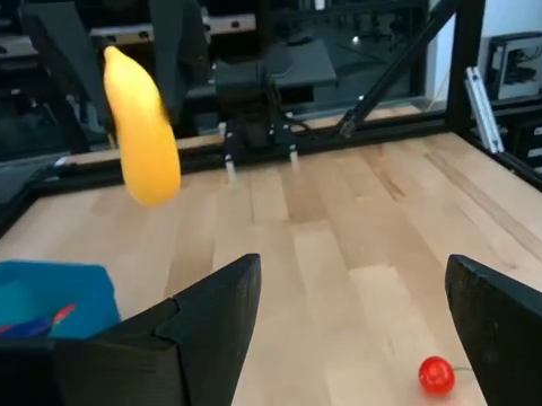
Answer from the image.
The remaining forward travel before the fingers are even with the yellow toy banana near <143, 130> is 9.8cm.
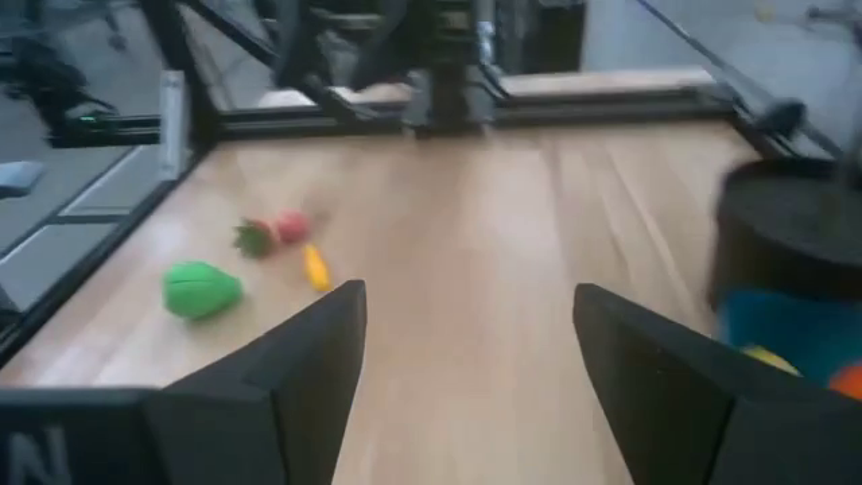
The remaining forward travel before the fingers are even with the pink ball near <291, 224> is 32.9cm.
